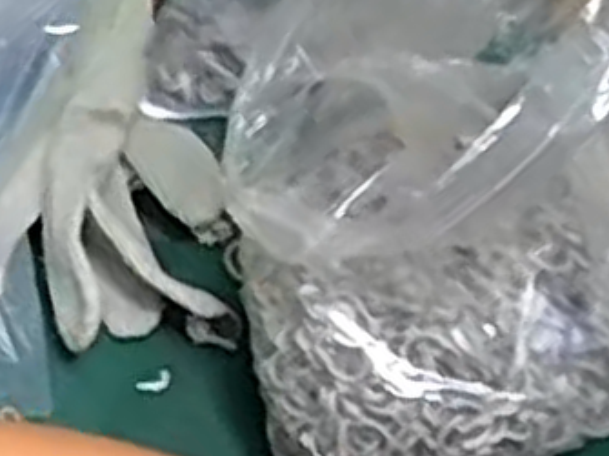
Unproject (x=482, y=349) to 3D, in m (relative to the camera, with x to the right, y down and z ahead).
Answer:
(0.059, 0.041, 0.460)

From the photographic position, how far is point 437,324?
18.14 inches

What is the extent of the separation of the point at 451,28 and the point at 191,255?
167mm

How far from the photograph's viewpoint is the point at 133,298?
52.8cm

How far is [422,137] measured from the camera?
49.2cm

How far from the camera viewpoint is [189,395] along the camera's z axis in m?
0.513

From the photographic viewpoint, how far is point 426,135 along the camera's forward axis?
48.6 cm

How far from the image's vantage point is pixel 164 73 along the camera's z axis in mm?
612

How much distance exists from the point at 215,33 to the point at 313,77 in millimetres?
164

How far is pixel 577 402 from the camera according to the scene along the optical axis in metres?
0.477

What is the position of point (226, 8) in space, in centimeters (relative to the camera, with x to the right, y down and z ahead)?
(-3.7, -10.6, 60.5)

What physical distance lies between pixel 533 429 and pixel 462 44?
0.137 metres

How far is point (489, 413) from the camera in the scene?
17.97 inches

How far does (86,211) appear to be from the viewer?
0.518m

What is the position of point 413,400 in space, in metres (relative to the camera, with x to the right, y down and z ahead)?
(0.035, 0.059, 0.452)
